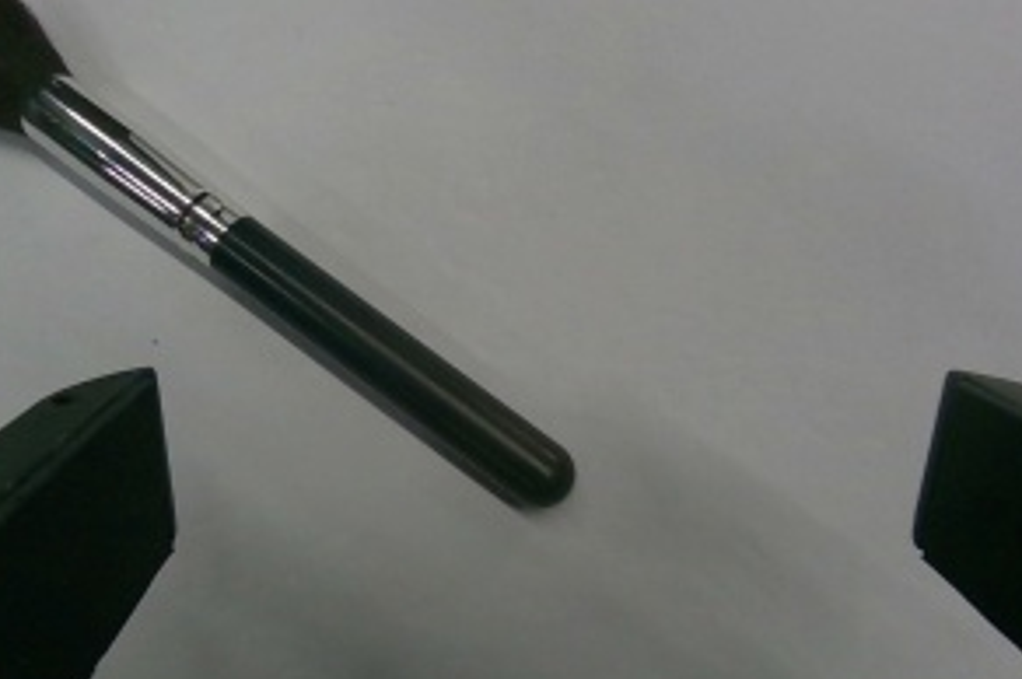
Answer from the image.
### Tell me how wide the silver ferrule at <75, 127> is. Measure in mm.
The silver ferrule at <75, 127>: about 12 millimetres.

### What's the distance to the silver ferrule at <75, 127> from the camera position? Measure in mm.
140 millimetres, roughly.

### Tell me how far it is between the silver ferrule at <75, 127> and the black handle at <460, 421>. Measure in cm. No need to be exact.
9 centimetres

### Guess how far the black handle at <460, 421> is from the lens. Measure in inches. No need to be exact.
Depth: 5 inches.

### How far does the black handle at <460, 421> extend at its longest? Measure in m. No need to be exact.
I make the black handle at <460, 421> about 0.07 metres.

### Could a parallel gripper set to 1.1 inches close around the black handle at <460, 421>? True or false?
True

